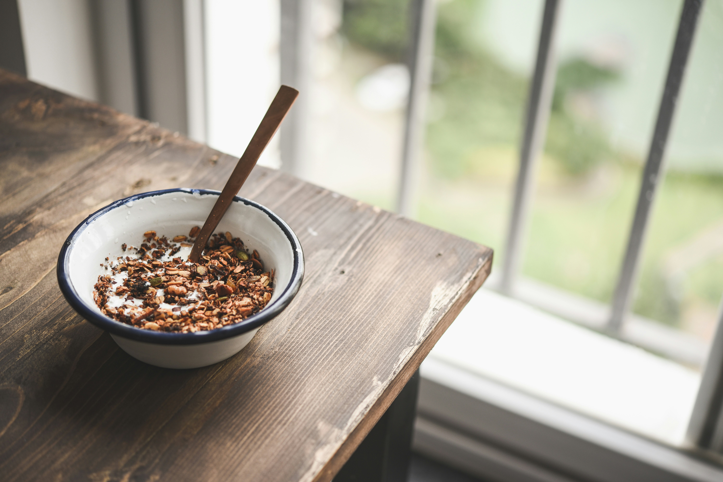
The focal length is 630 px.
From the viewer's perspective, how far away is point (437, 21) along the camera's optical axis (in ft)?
8.19

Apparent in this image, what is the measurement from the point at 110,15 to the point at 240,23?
27 centimetres

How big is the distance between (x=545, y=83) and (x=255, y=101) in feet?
2.14

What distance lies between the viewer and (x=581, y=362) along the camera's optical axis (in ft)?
4.53

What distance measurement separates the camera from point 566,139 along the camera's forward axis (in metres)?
2.16

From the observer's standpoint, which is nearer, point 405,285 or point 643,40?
point 405,285

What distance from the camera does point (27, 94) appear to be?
95cm

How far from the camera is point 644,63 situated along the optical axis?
130 cm

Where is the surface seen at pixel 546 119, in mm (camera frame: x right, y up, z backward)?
(373, 245, -1256)

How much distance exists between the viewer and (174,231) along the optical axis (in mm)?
669

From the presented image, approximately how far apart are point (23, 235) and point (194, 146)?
26 centimetres

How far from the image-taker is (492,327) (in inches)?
58.0

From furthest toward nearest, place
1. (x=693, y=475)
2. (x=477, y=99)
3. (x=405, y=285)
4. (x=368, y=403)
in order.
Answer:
(x=477, y=99) → (x=693, y=475) → (x=405, y=285) → (x=368, y=403)

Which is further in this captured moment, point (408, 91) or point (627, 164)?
point (627, 164)

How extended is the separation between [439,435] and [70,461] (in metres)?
1.06

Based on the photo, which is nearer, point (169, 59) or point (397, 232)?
point (397, 232)

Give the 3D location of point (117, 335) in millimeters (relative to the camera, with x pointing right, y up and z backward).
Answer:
(-199, -77, -509)

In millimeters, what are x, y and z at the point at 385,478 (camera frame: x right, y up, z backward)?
(31, -306, -804)

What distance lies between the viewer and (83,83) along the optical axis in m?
1.37

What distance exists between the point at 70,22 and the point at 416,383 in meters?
1.04

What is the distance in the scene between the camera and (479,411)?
1.37 metres

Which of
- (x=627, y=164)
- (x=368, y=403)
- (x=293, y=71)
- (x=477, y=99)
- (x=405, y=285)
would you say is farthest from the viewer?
(x=477, y=99)

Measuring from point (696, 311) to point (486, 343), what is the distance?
64 centimetres
